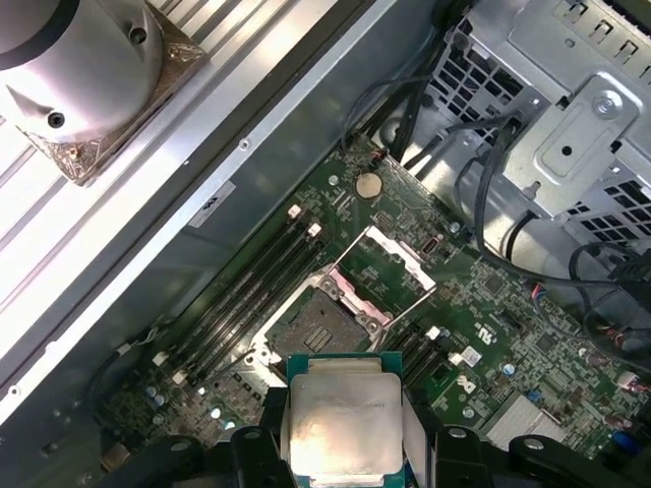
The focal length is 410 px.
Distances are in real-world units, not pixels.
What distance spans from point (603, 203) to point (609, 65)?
9.1 centimetres

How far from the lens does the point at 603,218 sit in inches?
11.38

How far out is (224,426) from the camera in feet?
0.988

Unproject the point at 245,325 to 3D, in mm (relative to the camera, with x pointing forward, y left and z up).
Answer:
(307, 59, -59)

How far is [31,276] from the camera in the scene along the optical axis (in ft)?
1.118

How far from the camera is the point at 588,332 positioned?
0.291m

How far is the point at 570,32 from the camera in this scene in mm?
238

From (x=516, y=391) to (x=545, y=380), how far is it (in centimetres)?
2.5

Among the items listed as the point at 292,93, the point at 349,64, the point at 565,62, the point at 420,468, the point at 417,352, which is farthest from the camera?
the point at 417,352

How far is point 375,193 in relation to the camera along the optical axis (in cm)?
31.1

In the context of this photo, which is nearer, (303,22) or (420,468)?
(420,468)

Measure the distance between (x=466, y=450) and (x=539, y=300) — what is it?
0.796ft

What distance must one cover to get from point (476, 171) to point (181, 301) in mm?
256

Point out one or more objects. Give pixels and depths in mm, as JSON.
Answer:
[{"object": "frame plate", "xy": [387, 266], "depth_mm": 312}]

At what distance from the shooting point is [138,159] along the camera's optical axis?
1.138 feet

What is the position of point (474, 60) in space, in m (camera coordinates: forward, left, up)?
(0.257, -0.097, 0.121)

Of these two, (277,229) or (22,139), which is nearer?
(277,229)

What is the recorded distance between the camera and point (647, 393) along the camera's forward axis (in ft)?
0.985
